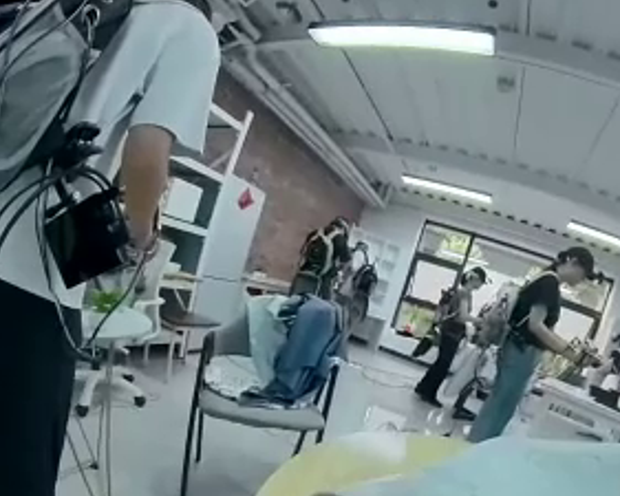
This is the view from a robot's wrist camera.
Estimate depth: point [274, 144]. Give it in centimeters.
398.3 centimeters.
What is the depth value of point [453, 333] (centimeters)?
296.7 centimeters.
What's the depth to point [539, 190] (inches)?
128.4 inches.
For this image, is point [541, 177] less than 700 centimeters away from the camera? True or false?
True.
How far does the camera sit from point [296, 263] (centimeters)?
484.6 centimeters.
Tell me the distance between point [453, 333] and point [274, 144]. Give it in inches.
112.1 inches.
